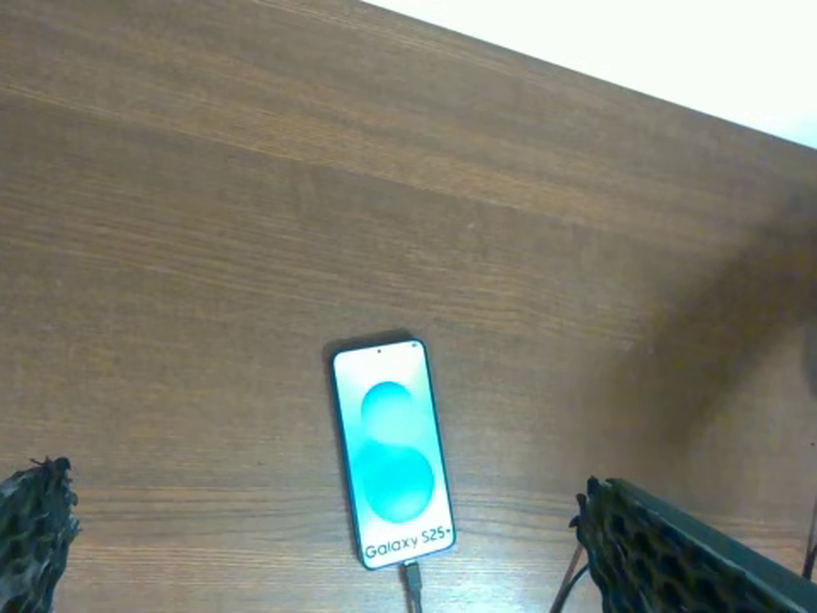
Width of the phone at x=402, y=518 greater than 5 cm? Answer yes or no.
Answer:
Yes
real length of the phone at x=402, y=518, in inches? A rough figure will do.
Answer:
6 in
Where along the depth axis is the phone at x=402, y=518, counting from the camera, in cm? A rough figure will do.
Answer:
40 cm
